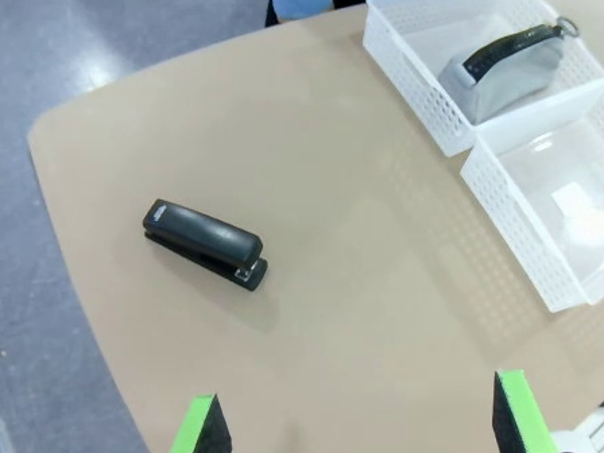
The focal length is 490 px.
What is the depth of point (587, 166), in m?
0.59
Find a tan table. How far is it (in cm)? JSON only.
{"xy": [360, 305], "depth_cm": 46.8}
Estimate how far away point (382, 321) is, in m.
0.47
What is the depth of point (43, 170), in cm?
46.0
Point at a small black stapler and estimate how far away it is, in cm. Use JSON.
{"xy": [205, 243], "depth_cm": 40.6}
